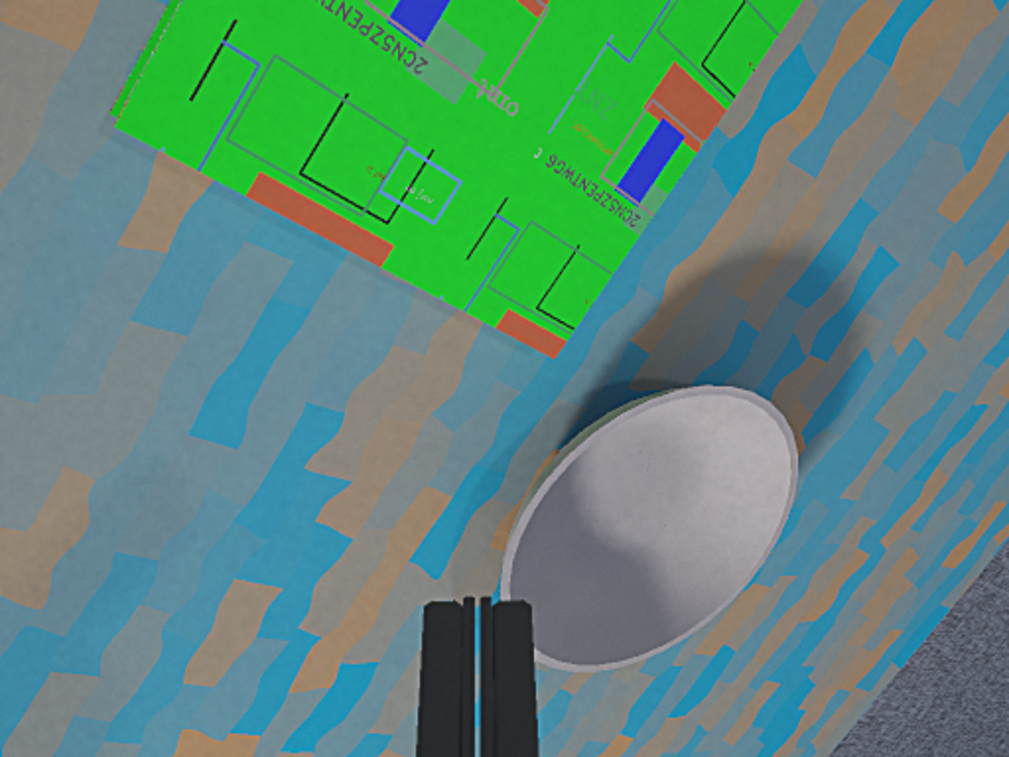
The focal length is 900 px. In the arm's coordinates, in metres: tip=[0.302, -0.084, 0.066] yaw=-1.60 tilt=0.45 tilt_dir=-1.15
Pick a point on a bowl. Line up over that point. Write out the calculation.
Bowl: at (649, 525)
Going straight down, the gripper lands at: (281, 296)
Error right in the picture ≈ 0.116 m
Error up in the picture ≈ -0.108 m
Picture right, in the arm's axes = (cos(yaw), sin(yaw)) = (cos(-1.60), sin(-1.60)) = (-0.029, -1.000)
Picture up, in the arm's axes = (-sin(yaw), cos(yaw)) = (1.000, -0.029)
Move = error right × picture right + error up × picture up = 0.116 × (-0.029, -1.000) + (-0.108) × (1.000, -0.029) = (-0.111, -0.113) m
Goal = tip + move = (0.302, -0.084) + (-0.111, -0.113) = (0.191, -0.197) m
Distance to move = √((-0.111)² + (-0.113)²) = 0.158 m
Lined up to begin with (within 0.02 m)? 0.158 ≥ 0.02, so no
